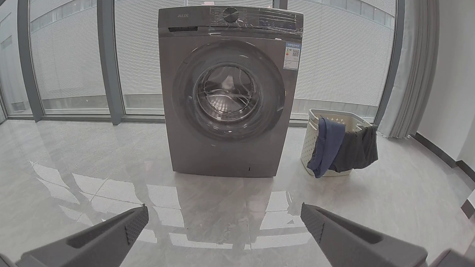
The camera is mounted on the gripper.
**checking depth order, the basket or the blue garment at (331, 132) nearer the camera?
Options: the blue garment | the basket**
the blue garment

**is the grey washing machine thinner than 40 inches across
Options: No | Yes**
Yes

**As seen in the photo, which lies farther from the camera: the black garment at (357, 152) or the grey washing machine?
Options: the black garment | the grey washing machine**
the black garment

